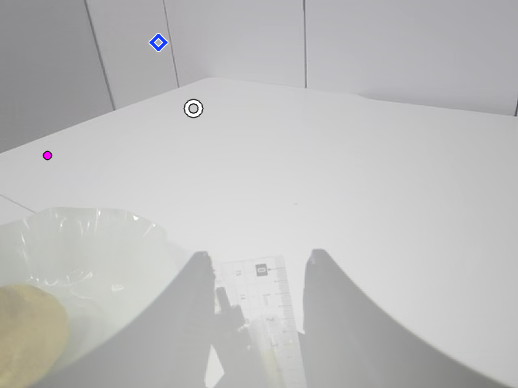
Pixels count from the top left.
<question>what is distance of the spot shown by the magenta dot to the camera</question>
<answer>25.6 inches</answer>
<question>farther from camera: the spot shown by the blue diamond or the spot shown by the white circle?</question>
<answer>the spot shown by the blue diamond</answer>
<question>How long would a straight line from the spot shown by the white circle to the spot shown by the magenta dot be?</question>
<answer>11.3 inches</answer>
